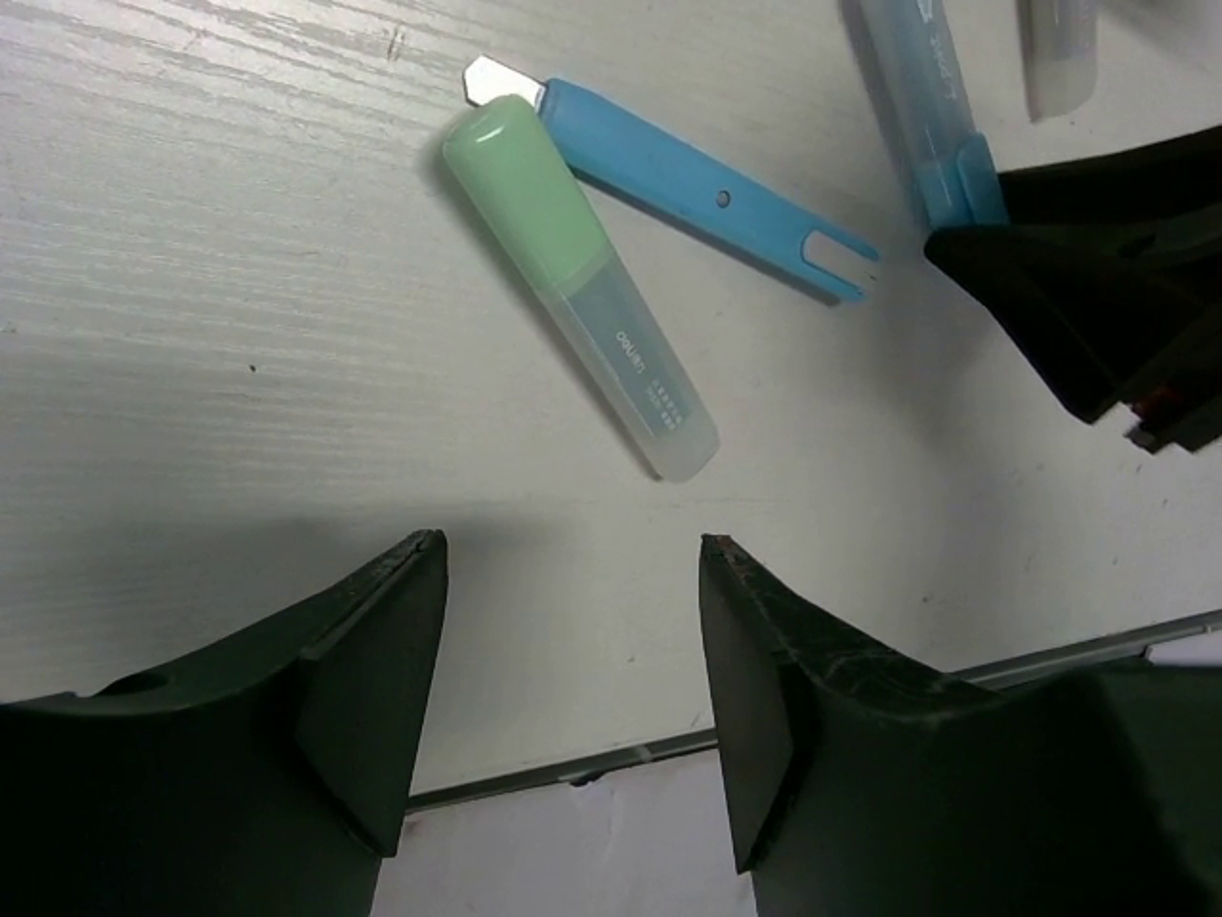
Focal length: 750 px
The estimate for the length of the green-capped marker is 11.7cm.
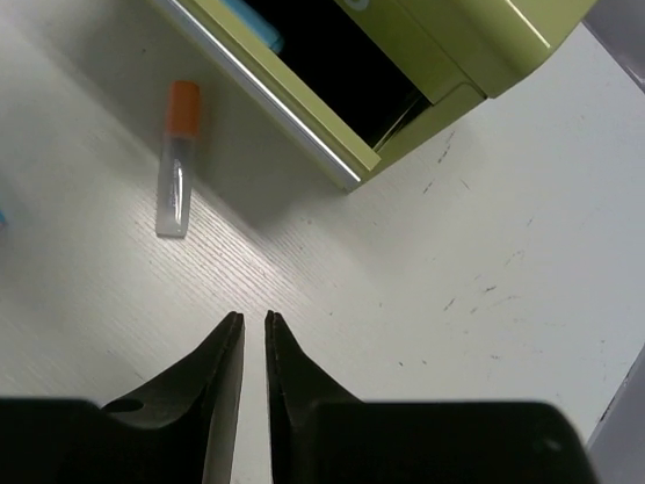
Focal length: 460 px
The estimate for the length of the orange-ended stick is 12.1cm.
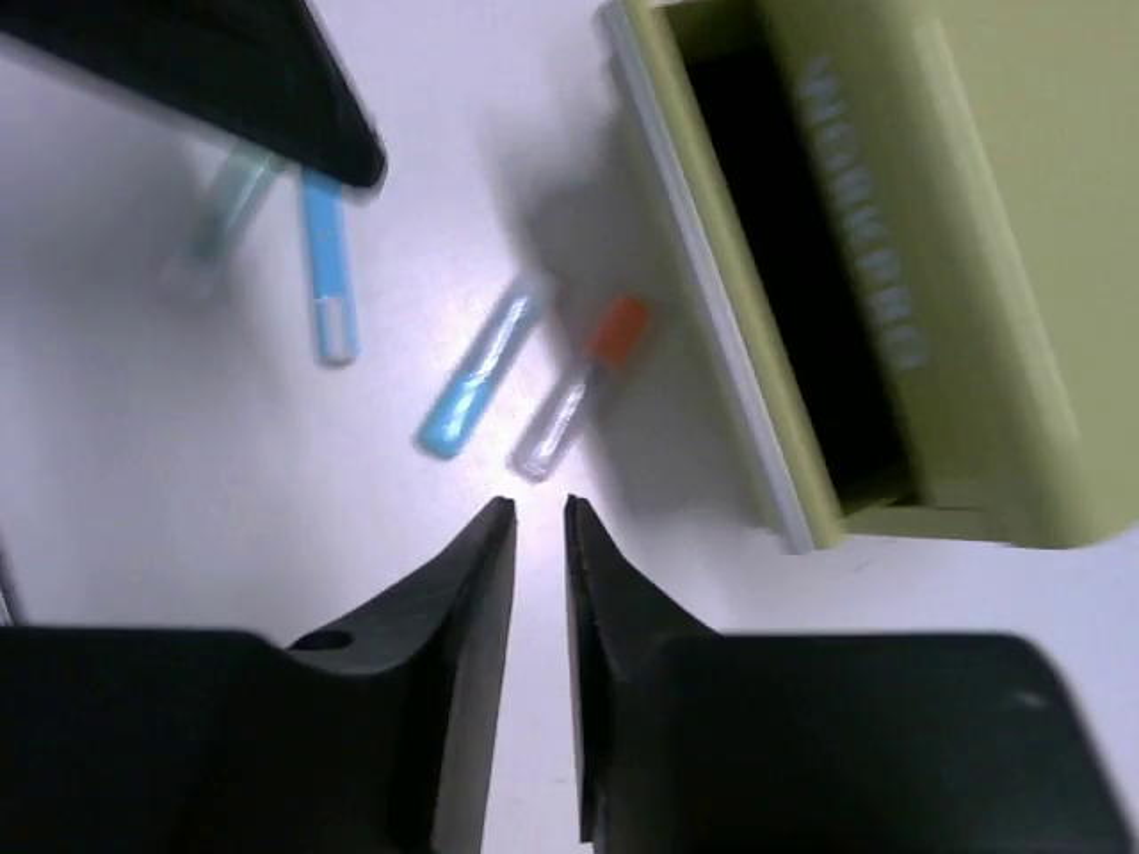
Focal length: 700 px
The estimate for the length of the light blue stick at column 474, row 372 is 12.1cm.
